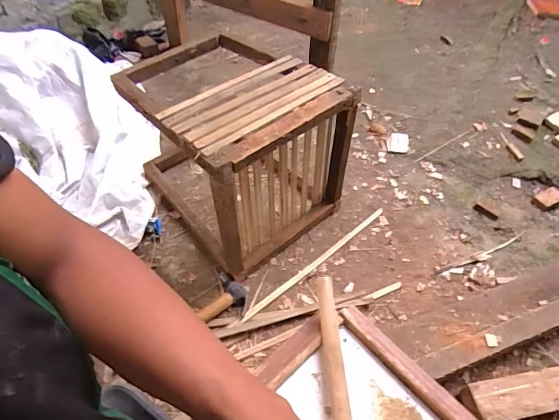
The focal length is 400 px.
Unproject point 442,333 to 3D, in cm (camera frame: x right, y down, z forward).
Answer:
(26.8, 20.4, 66.1)

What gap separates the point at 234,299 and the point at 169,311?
1.346 feet

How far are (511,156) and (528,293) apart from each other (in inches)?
17.69

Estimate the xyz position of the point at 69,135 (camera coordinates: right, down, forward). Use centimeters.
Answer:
(-48.1, -17.0, 91.7)

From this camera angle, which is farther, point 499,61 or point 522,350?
point 499,61

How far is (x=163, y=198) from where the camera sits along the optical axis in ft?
2.933

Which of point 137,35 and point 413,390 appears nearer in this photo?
point 413,390

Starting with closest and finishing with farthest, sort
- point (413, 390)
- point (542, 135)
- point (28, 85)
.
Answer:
point (413, 390) → point (28, 85) → point (542, 135)

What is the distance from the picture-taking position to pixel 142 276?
0.324 meters

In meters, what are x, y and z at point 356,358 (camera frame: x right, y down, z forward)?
(0.074, 0.143, 0.385)

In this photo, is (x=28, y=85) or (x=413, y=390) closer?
(x=413, y=390)

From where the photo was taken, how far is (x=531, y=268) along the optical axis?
802 millimetres

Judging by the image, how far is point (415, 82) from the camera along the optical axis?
4.018 feet

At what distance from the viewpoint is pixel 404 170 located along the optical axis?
97.8 cm

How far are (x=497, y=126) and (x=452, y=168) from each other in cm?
22.9

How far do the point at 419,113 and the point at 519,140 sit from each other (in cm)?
26.6

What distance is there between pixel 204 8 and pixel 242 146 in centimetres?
111.6

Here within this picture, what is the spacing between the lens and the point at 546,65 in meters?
1.327

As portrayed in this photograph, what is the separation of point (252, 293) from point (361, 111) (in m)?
0.639

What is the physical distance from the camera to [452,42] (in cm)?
139.9

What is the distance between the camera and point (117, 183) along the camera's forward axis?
842mm

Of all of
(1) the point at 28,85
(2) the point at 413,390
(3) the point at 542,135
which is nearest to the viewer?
(2) the point at 413,390

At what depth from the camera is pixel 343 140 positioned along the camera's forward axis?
0.749 metres
